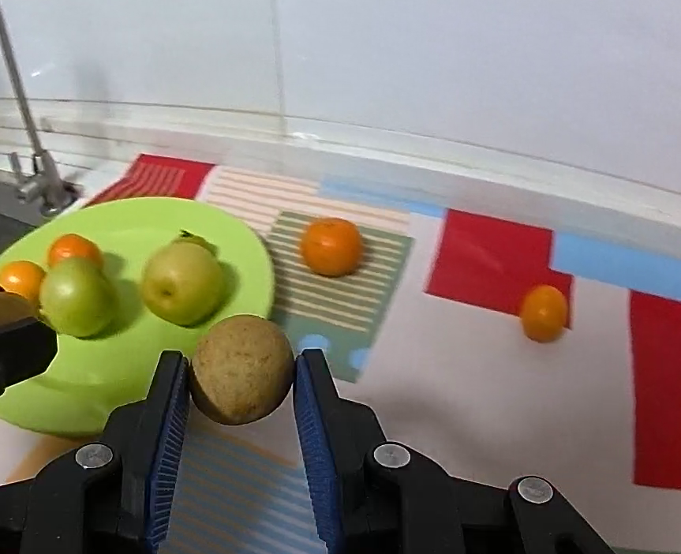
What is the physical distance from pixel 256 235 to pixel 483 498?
277mm

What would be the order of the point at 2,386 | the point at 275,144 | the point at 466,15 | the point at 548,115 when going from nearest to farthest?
the point at 2,386 < the point at 466,15 < the point at 548,115 < the point at 275,144

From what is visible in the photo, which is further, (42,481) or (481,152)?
(481,152)

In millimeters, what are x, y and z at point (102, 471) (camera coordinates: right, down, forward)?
(-38, 34, 71)

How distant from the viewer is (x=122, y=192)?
0.396 meters

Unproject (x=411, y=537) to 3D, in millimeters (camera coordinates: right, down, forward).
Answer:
(12, 38, 65)

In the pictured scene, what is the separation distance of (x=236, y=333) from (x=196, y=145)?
35.4 cm

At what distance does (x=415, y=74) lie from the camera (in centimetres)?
33.5

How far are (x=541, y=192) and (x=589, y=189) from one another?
0.041 meters

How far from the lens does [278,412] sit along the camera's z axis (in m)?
0.251

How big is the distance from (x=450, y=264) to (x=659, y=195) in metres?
0.185

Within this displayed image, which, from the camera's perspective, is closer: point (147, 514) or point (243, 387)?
point (147, 514)

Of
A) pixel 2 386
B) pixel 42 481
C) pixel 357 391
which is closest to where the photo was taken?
pixel 42 481

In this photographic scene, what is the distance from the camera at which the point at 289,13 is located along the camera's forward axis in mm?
330

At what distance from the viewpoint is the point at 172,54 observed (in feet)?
1.258

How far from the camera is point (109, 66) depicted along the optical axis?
41.1 cm

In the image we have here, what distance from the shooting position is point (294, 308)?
12.22 inches

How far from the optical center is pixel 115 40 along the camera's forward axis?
1.276 ft

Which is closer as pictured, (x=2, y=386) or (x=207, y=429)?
(x=2, y=386)

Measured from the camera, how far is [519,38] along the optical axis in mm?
291

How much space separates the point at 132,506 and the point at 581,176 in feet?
1.196

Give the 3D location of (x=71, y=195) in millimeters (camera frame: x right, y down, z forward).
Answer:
(-269, -80, 431)

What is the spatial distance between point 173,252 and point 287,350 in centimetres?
18.1
